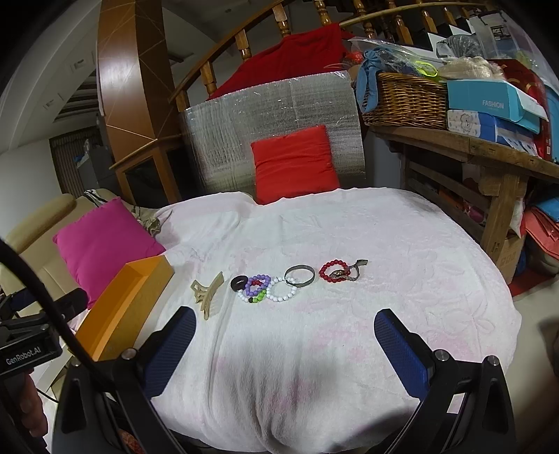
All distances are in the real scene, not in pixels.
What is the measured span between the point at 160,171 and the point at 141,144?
21.5cm

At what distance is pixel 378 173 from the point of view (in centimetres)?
115.6

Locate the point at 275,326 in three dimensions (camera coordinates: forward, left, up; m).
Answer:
(0.347, 0.012, -0.137)

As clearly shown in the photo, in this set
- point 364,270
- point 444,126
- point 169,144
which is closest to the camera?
point 364,270

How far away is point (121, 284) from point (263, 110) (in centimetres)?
106.1

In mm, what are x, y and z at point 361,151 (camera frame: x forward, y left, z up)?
(1057, -433, 524)

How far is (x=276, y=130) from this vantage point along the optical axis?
3.499ft

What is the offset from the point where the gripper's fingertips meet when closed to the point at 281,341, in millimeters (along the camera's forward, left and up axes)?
(190, 4, -116)

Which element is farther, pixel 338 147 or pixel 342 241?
pixel 338 147

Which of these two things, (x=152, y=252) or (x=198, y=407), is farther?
(x=152, y=252)

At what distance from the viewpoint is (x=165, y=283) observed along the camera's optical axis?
51.8cm

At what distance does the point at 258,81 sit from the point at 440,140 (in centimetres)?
96.8

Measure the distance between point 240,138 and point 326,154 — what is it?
1.654 ft

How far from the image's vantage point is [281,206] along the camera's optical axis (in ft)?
2.713

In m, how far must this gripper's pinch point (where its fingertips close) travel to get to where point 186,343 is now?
0.063

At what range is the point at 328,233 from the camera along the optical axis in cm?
56.6

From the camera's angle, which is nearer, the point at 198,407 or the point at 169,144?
the point at 198,407

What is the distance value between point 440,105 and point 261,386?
961 millimetres

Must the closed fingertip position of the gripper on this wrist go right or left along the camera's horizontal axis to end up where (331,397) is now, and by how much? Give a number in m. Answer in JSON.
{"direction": "right", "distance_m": 0.062}

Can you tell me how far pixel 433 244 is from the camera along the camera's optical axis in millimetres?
426

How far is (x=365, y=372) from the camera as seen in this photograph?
0.796 ft

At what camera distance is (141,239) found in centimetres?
70.6

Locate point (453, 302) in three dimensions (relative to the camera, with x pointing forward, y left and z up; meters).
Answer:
(0.283, -0.302, -0.101)

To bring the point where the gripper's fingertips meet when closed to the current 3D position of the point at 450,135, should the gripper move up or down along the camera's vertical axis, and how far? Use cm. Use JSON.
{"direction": "up", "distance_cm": 30.6}

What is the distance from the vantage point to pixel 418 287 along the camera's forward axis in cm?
33.8

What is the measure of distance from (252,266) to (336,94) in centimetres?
98.8

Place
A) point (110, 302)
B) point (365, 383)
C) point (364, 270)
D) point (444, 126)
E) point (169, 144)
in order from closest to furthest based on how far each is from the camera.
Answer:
1. point (365, 383)
2. point (364, 270)
3. point (110, 302)
4. point (444, 126)
5. point (169, 144)
